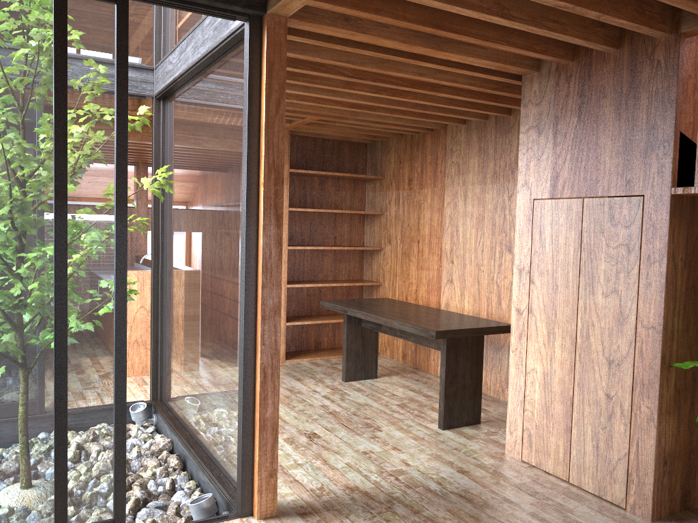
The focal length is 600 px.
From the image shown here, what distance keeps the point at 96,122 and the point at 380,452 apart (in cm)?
244

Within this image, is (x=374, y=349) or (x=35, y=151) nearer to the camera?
(x=35, y=151)

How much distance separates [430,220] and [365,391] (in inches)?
69.4

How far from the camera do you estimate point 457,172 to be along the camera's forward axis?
5405mm

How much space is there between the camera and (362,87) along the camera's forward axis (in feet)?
13.6

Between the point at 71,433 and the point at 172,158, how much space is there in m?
2.29

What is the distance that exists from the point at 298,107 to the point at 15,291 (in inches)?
118

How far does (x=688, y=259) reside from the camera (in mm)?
2896

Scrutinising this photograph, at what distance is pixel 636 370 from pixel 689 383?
0.28 m

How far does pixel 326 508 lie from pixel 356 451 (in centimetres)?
78

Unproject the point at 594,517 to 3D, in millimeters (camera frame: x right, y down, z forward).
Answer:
(1138, 1221, 2915)

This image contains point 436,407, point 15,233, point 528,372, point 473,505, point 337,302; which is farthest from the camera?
point 337,302

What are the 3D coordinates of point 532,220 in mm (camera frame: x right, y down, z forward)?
(1012, -261, 3533)

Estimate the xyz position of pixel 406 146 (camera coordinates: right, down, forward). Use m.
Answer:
(0.48, -1.19, 6.10)

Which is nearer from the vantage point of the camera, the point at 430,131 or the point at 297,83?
the point at 297,83

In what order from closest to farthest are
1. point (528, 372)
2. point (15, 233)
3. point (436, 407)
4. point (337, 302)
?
point (15, 233)
point (528, 372)
point (436, 407)
point (337, 302)

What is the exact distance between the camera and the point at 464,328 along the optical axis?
4019 mm

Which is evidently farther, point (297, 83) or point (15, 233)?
point (297, 83)

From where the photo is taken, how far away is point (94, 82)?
2402 millimetres

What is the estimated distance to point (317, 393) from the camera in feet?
16.2

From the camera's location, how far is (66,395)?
2369mm

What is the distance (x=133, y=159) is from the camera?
7378 millimetres

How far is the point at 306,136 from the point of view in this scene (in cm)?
626
